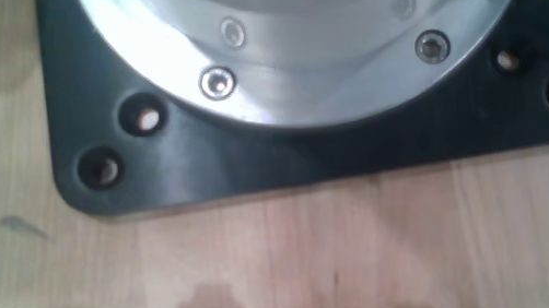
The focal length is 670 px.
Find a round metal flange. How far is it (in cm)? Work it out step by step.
Location: (346, 70)
Endpoints: (83, 6), (480, 42)
Apparent size = √((480 - 83)² + (42 - 6)²) = 399 px
True size ≈ 9.9 cm
Depth = focal length · true size / apparent size = 670 · 9.9 / 399 = 16.6 cm
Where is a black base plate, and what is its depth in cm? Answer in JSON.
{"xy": [483, 109], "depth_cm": 17.3}
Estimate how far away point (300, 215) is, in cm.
17.5
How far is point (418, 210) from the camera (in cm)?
17.4
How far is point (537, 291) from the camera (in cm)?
17.1
